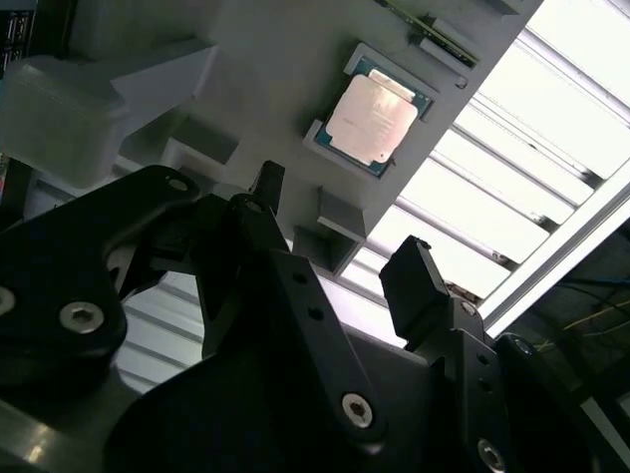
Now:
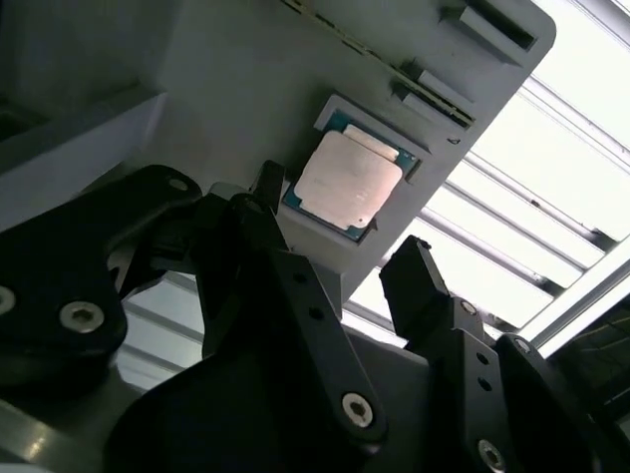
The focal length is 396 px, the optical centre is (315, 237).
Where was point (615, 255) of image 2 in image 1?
[602, 192]
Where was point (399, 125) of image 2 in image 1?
[414, 71]
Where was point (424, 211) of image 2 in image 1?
[434, 153]
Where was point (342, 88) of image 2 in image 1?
[367, 38]
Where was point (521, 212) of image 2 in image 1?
[520, 152]
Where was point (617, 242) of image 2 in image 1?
[604, 180]
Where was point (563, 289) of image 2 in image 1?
[558, 226]
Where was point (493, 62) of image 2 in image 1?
[495, 15]
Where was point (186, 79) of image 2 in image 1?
[236, 32]
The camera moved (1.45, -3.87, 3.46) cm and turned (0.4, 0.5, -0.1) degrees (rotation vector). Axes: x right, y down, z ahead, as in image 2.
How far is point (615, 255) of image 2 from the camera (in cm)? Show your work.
In image 1: (602, 192)
Lens distortion: small
Corrected for the turn = (602, 192) rotated by (-0.4, -0.5, 0.1) degrees = (597, 196)
Parallax in y = 196 - 255 = -59 px
Pixels from centre = 196 - 237 = -41 px
Depth = (focal length * move down - pixels from centre * move ahead) / parallax = (396 * (-3.87) - (-41) * 3.46) / (-59) = (-1532.52 - (-141.86)) / (-59) = -1390.66 / (-59) = 23.6 cm
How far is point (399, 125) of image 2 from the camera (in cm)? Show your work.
In image 1: (414, 71)
Lens distortion: small
Corrected for the turn = (414, 71) rotated by (-0.4, -0.5, 0.1) degrees = (410, 75)
Parallax in y = 75 - 125 = -50 px
Pixels from centre = 75 - 237 = -162 px
Depth = (focal length * move down - pixels from centre * move ahead) / parallax = (396 * (-3.87) - (-162) * 3.46) / (-50) = (-1532.52 - (-560.52)) / (-50) = -972 / (-50) = 19.4 cm
